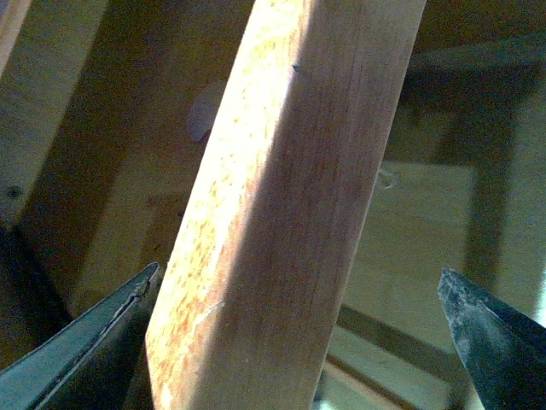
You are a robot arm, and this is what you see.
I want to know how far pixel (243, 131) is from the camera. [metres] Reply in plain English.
In this image, the depth of pixel (243, 131) is roughly 0.071 m.
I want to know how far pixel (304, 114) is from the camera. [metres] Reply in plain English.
In this image, the depth of pixel (304, 114) is roughly 0.070 m.
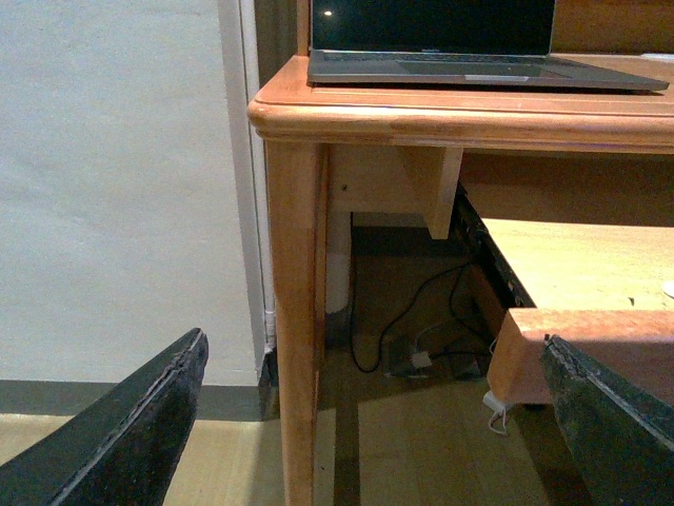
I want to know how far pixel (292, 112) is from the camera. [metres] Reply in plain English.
In this image, the depth of pixel (292, 112) is roughly 0.284 m.
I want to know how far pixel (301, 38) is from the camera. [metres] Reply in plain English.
In this image, the depth of pixel (301, 38) is roughly 0.531 m.
